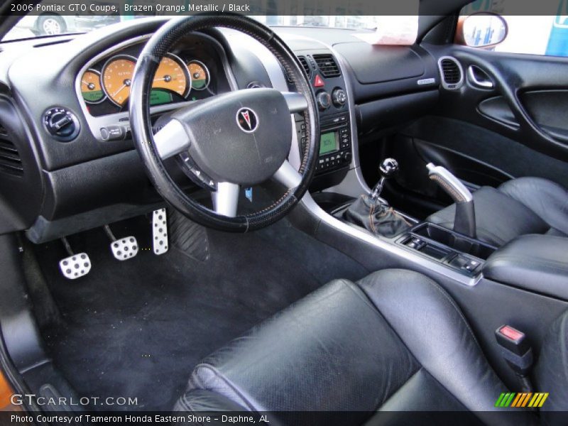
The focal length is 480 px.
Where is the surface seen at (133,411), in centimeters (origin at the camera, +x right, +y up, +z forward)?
(-45, -60, 143)

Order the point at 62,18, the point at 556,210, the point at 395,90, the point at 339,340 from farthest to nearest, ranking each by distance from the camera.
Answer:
the point at 395,90 → the point at 556,210 → the point at 62,18 → the point at 339,340

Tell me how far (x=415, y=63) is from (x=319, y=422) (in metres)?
1.88

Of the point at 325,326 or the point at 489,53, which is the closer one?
the point at 325,326

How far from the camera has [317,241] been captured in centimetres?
166

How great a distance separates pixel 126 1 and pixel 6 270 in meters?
0.85

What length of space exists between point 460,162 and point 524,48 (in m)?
0.67

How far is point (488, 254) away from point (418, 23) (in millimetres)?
1434

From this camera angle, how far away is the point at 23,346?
4.65 ft

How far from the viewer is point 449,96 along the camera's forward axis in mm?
2449

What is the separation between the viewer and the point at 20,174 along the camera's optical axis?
1.20m

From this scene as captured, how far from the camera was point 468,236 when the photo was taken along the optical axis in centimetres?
145

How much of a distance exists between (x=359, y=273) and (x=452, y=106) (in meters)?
1.34

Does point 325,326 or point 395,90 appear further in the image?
point 395,90

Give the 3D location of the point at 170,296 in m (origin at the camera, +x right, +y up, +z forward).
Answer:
(-0.43, -0.32, 1.80)

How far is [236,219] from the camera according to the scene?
1.03 meters

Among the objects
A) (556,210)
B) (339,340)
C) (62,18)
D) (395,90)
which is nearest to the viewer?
(339,340)

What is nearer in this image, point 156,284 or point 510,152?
point 156,284

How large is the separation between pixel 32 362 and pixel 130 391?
0.30 m

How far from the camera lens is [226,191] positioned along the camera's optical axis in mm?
1054

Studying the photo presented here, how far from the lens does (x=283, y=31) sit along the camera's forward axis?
2076mm

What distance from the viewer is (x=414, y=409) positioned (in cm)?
98

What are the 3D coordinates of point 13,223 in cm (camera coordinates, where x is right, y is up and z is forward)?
(-75, -3, 133)
